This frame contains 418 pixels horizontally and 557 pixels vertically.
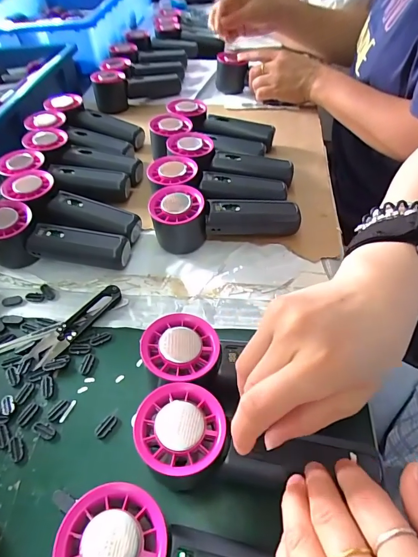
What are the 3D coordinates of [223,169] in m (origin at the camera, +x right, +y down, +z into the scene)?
(0.017, -0.132, 0.440)

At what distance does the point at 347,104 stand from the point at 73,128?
1.333 feet

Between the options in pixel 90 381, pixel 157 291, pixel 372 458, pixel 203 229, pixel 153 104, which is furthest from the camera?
pixel 153 104

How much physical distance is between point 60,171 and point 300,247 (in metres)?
0.306

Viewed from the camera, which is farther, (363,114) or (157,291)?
(363,114)

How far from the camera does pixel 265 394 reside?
0.557ft

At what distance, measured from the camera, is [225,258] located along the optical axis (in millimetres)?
391

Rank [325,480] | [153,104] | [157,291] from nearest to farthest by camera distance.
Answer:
[325,480] → [157,291] → [153,104]

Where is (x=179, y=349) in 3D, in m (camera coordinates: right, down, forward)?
(-0.021, 0.051, 0.256)

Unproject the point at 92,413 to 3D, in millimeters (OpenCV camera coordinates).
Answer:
(-94, 109, 284)

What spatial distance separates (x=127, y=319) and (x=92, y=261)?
0.272ft

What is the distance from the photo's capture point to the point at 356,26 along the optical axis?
757 millimetres

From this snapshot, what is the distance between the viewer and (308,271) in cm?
37.4

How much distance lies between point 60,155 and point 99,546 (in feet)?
1.455

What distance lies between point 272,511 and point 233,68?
0.681m

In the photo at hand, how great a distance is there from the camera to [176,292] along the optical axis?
0.360 meters

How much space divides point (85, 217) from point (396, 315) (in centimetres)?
32.4

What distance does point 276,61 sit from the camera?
0.604 meters

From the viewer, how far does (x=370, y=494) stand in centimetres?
15.9

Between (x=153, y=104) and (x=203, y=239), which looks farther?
(x=153, y=104)

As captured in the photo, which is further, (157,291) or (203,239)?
(203,239)

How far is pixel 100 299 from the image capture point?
14.01 inches

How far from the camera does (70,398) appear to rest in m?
0.294
